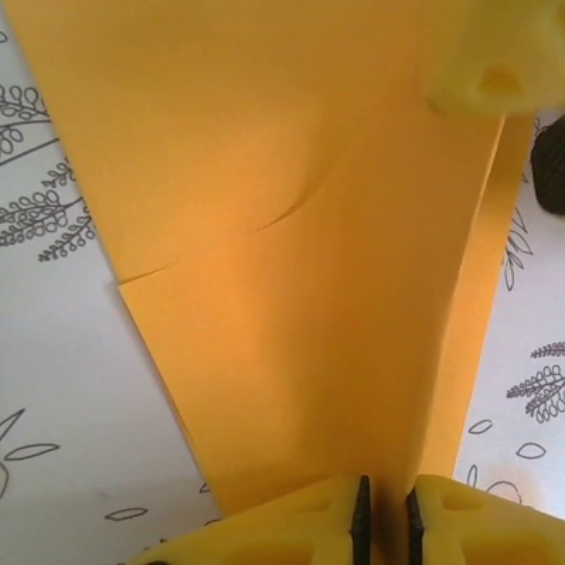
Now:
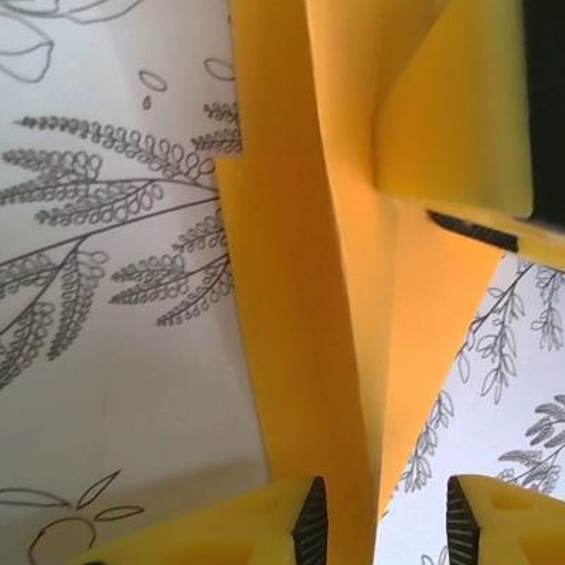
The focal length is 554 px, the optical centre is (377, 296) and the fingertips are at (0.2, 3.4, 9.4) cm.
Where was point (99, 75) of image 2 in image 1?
out of view
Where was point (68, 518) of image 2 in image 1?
out of view
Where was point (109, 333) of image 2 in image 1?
out of view
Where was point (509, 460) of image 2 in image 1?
[549, 356]
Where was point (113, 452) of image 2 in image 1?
[14, 391]
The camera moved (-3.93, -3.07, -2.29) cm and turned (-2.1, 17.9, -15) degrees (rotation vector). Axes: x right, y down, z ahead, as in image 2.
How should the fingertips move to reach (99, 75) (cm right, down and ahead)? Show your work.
In image 1: out of view, so can't triangulate
Depth ≈ 8.6 cm
Right of the camera = (x − centre x) × depth ÷ focal length = (99 − 377) × 8.6 ÷ 554 = -4.3 cm
Down from the camera = (y − centre y) × depth ÷ focal length = (75 − 296) × 8.6 ÷ 554 = -3.4 cm
From the fingertips = (right, down, depth) − fingertips = (-4.3, -3.4, 8.6) − (0.2, 3.4, 9.4) = (-4.5, -6.8, -0.8) cm
Would closing now pinch that exact spot? no
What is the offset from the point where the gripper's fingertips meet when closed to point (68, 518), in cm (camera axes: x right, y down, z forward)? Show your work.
In image 1: out of view, so can't triangulate
Depth ≈ 8.2 cm
Right of the camera = (x − centre x) × depth ÷ focal length = (68 − 377) × 8.2 ÷ 554 = -4.6 cm
Down from the camera = (y − centre y) × depth ÷ focal length = (518 − 296) × 8.2 ÷ 554 = 3.3 cm
From the fingertips = (right, down, depth) − fingertips = (-4.6, 3.3, 8.2) − (0.2, 3.4, 9.4) = (-4.8, -0.1, -1.2) cm
Would closing now pinch that exact spot? maybe
